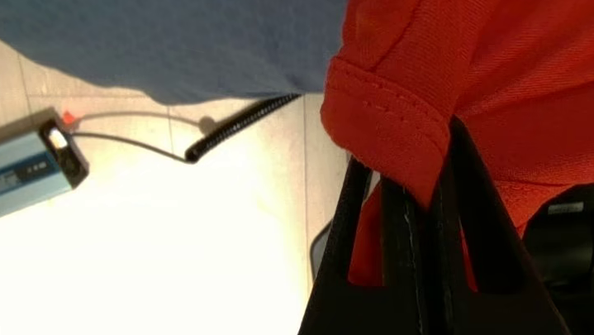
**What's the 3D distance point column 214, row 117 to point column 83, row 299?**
Roughly 401mm.

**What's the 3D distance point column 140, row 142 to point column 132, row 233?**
Roughly 160mm.

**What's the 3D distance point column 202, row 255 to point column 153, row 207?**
Roughly 116mm.

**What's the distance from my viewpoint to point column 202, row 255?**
Roughly 940mm.

